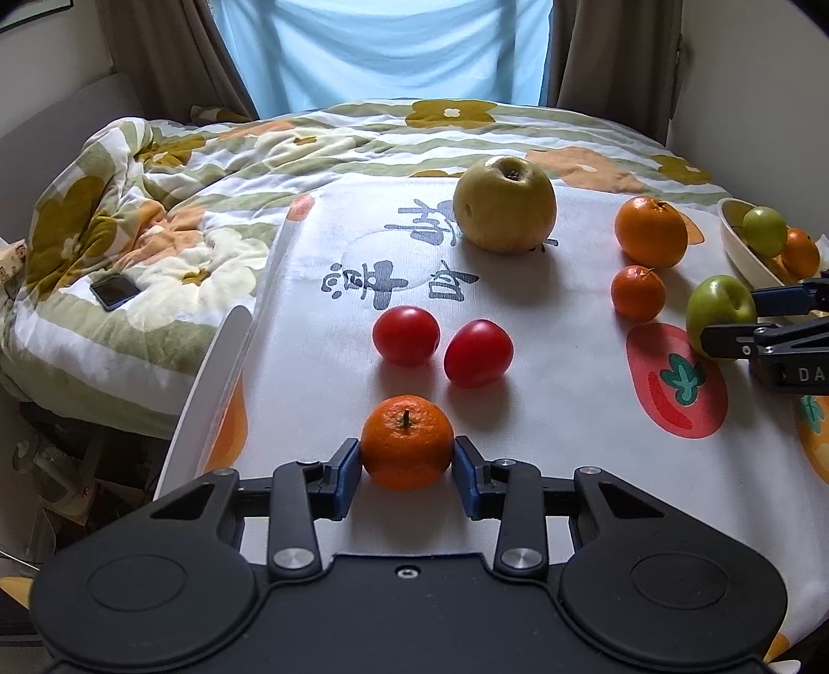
Operator: which is wider irl, the yellow pear-like apple or the large orange at pixel (407, 438)?
Robot: the yellow pear-like apple
Operator: If the gripper picked up the yellow pear-like apple, would it bring it closer to the camera or farther from the camera to place it at the large orange at pixel (407, 438)?
Robot: closer
Operator: For moving the large orange at pixel (407, 438) to the yellow pear-like apple, state the direction in the image: up or down.
Robot: up
